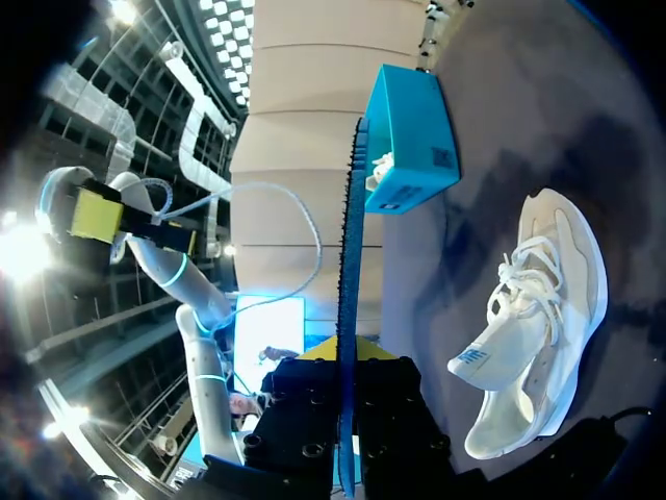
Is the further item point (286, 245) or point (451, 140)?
point (286, 245)

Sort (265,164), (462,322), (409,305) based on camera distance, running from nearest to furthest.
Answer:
(462,322) → (409,305) → (265,164)

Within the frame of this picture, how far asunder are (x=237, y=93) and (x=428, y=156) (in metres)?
7.152

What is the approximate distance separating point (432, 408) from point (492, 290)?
351 mm

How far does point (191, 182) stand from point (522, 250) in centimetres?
683.4

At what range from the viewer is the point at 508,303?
15.5 centimetres

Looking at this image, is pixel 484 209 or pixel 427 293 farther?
pixel 427 293

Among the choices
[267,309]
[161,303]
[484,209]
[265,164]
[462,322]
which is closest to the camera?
[484,209]

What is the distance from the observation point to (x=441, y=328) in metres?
0.438

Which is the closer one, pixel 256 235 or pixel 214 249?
pixel 256 235

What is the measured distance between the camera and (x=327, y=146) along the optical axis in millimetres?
1790

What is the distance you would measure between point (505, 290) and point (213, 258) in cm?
774.9

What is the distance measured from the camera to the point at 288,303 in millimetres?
1888

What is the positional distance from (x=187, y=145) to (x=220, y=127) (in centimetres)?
136.8

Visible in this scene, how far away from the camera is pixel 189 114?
3.796 m

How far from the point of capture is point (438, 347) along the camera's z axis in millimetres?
441

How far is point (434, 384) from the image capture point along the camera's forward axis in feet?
1.423

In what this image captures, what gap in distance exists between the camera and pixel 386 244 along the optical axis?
2.894 ft

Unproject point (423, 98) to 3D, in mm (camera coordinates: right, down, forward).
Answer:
(163, -341, 363)

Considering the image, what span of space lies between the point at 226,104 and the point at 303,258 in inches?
254.48

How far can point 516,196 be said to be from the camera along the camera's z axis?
23.0 centimetres

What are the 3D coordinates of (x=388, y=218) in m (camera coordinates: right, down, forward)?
(0.162, -0.150, 0.844)

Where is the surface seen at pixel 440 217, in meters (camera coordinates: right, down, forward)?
(0.209, -0.088, 0.457)
